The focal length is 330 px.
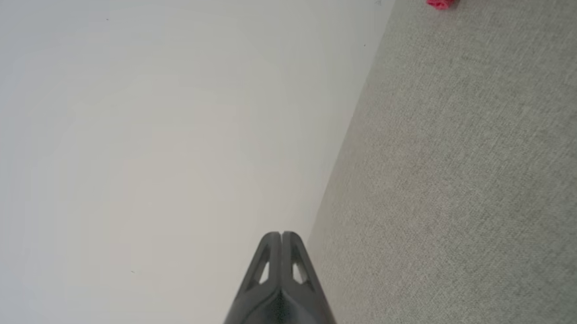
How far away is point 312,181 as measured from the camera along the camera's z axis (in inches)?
26.22

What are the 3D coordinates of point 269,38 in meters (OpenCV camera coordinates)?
(-0.031, -0.196, 0.534)

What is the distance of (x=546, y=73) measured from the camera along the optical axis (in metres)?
0.154

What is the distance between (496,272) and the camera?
157 mm

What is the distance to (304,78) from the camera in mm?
579

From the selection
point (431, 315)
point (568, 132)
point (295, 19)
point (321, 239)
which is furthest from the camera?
point (295, 19)

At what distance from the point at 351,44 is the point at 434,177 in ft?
1.366

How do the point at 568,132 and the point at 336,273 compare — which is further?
the point at 336,273

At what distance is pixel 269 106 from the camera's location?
0.580 meters

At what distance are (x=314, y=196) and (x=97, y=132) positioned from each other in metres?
0.414

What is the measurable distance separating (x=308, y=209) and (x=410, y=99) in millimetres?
455

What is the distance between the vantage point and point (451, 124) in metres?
0.209

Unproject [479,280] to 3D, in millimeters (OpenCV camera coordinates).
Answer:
(98, 61, 165)

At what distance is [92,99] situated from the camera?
0.499 m

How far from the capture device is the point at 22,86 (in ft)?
1.532

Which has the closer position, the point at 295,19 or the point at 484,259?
the point at 484,259

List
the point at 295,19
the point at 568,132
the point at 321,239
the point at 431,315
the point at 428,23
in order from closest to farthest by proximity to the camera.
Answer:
the point at 568,132
the point at 431,315
the point at 428,23
the point at 321,239
the point at 295,19

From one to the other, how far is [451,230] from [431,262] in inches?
0.97

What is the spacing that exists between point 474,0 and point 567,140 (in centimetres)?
12.0

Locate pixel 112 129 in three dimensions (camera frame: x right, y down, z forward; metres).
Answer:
(-0.284, -0.054, 0.524)

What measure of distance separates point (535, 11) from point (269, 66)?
0.425 metres

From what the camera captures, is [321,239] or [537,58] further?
[321,239]

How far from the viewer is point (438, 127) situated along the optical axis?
0.220m
